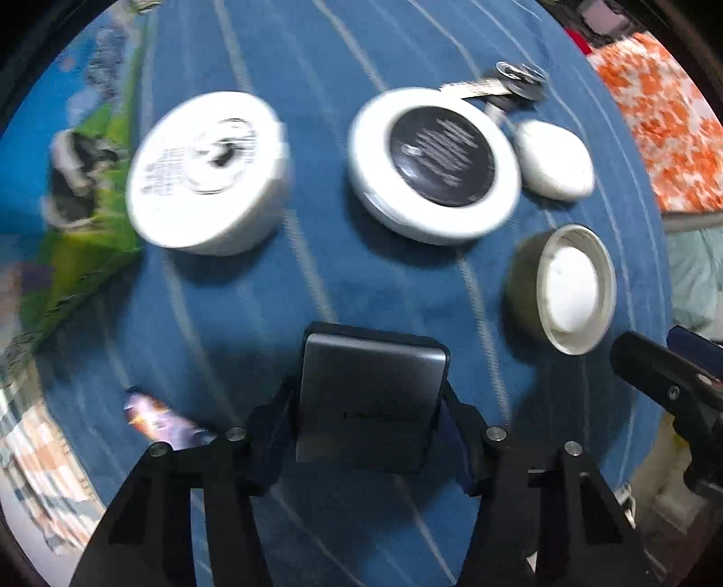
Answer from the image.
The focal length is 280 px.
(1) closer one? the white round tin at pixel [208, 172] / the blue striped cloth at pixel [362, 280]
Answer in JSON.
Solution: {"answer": "white round tin"}
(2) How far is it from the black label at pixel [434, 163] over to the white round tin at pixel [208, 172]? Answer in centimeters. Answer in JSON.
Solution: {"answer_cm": 9.1}
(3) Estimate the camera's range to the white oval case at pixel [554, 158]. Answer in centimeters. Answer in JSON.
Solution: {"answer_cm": 11.1}
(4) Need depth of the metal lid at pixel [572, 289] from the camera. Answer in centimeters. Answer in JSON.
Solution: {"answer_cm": 11.1}
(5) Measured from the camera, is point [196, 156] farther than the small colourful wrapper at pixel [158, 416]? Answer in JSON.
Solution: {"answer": false}
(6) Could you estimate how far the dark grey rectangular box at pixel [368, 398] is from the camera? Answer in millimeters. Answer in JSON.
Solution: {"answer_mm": 97}
